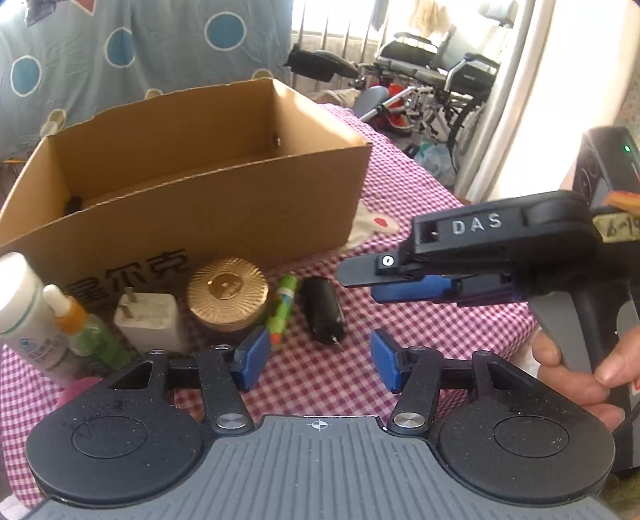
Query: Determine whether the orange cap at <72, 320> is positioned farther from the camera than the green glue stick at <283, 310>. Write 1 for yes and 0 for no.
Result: 0
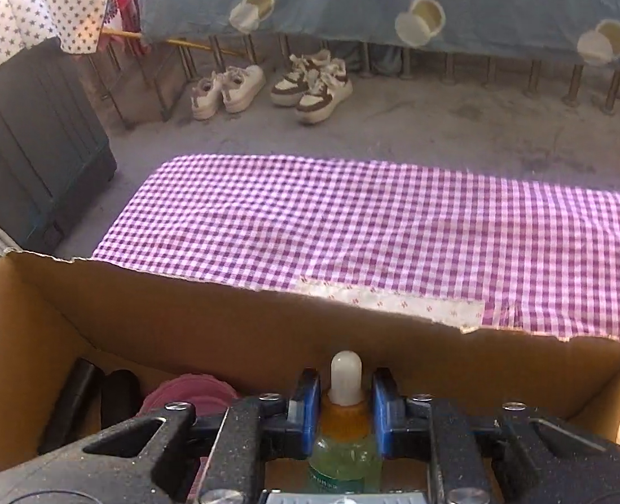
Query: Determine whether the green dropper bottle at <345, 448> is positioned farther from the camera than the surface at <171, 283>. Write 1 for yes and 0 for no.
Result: 0
